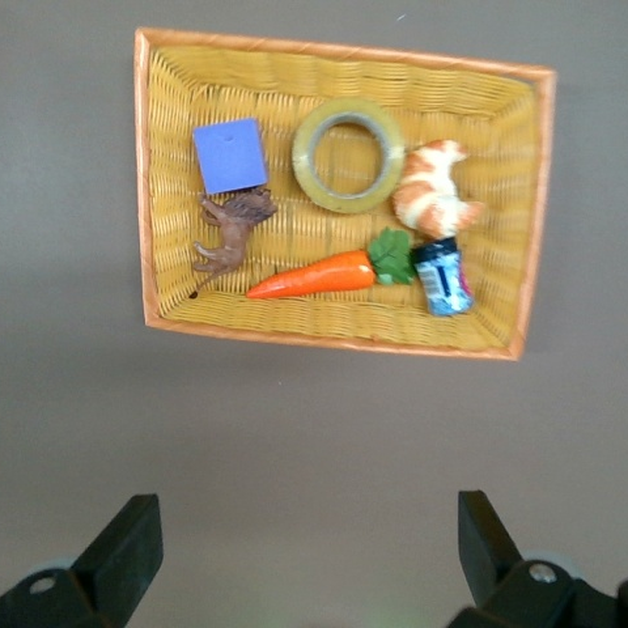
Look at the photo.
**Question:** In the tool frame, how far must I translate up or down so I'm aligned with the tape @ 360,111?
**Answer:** Up by 21.8 cm.

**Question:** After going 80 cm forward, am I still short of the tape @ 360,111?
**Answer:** No.

